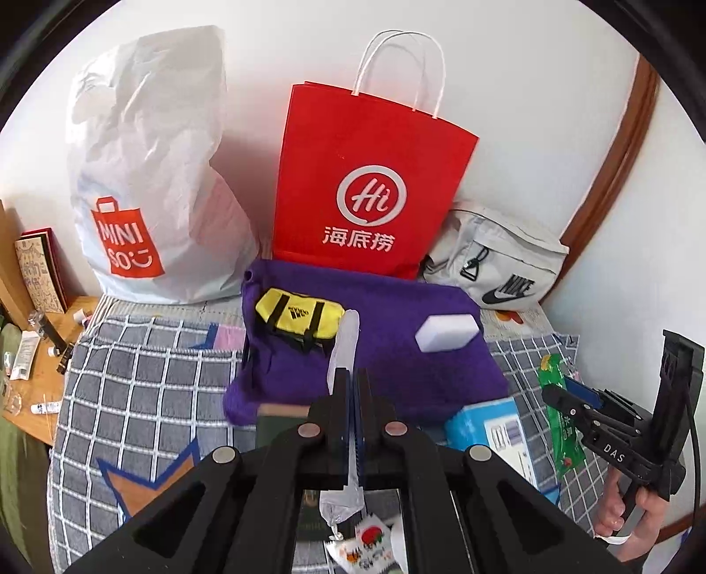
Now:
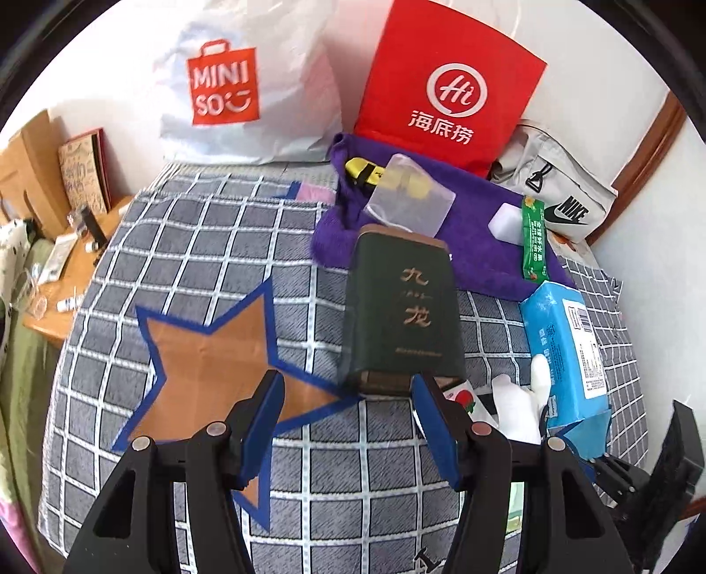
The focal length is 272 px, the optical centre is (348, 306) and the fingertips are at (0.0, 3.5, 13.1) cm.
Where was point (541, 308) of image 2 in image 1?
[461, 433]
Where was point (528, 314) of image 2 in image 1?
[451, 434]
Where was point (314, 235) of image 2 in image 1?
[226, 400]
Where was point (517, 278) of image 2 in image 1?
[436, 405]
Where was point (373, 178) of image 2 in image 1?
[284, 319]
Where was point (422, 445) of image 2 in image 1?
[336, 568]
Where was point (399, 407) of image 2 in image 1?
[313, 545]
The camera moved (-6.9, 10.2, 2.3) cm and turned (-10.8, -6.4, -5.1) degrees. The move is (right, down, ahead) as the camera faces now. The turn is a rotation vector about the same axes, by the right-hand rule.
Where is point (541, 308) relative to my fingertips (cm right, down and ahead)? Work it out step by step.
Same point in image 1: (461, 433)
Lens distortion: too large to triangulate
Estimated depth ≈ 24.9 cm
Right of the camera ≈ 21.6 cm
Down from the camera ≈ 0.2 cm
From the fingertips = (right, down, depth) - fingertips = (21.6, 0.2, 24.9) - (0.0, 3.5, 13.1) = (21.6, -3.3, 11.8) cm
Is that point where the fingertips would close? no
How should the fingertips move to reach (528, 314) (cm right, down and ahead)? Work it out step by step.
Same point in image 1: (451, 434)
Lens distortion: too large to triangulate
Estimated depth ≈ 27.1 cm
Right of the camera ≈ 21.3 cm
Down from the camera ≈ 0.8 cm
From the fingertips = (right, down, depth) - fingertips = (21.3, 0.8, 27.1) - (0.0, 3.5, 13.1) = (21.3, -2.7, 14.0) cm
Is that point where the fingertips would close? no
